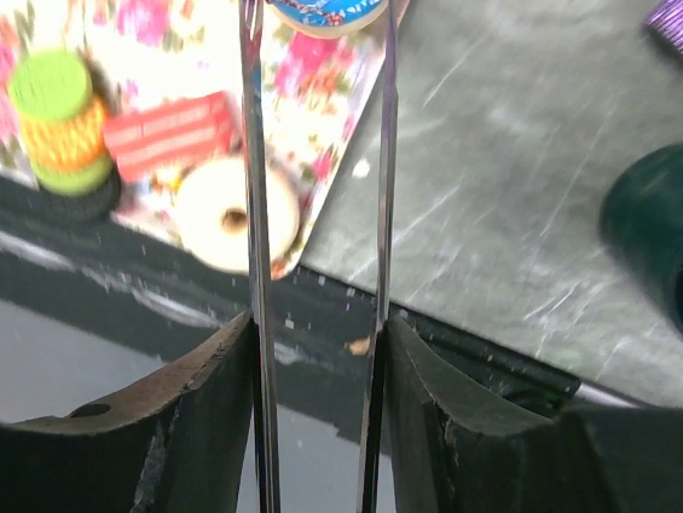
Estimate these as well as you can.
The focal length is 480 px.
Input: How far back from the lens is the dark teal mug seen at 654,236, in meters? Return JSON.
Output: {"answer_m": 0.217}
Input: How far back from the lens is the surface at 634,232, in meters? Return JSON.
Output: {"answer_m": 0.238}
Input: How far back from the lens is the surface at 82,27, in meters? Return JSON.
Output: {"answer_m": 0.260}
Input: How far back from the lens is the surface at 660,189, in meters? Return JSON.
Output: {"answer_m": 0.229}
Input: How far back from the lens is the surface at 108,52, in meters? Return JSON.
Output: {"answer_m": 0.264}
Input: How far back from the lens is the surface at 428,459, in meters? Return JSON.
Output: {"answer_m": 0.074}
